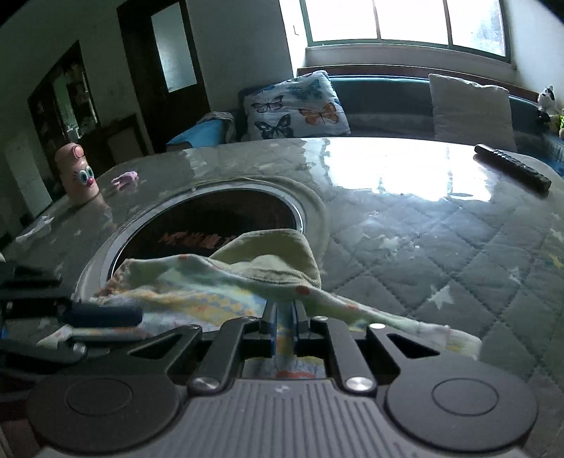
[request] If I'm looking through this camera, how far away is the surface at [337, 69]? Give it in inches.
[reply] It's roughly 70.1 in from the lens.
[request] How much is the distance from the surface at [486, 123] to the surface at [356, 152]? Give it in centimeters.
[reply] Roughly 146.8 cm.
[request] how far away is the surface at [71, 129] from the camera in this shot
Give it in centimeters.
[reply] The surface at [71, 129] sits about 303.5 cm away.
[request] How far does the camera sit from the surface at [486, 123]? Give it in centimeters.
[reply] Close to 112.7 cm.
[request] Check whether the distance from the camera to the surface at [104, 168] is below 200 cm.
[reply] No
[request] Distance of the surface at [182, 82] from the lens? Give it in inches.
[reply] The camera is 86.3 in from the surface at [182, 82].
